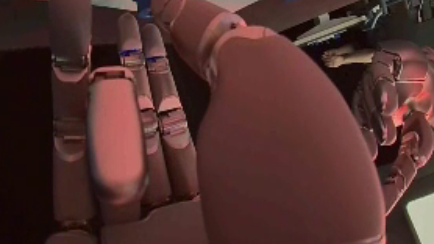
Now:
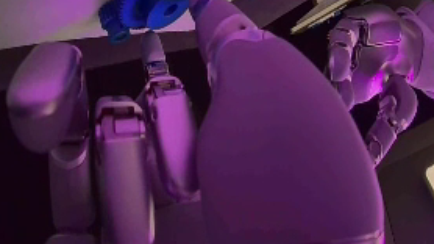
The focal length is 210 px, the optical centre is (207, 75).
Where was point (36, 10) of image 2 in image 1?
out of view
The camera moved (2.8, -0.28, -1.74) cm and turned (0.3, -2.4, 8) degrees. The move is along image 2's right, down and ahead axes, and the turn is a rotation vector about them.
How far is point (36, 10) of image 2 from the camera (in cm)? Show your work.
Match in image 1: out of view, so can't triangulate
Estimated depth ≈ 9.6 cm
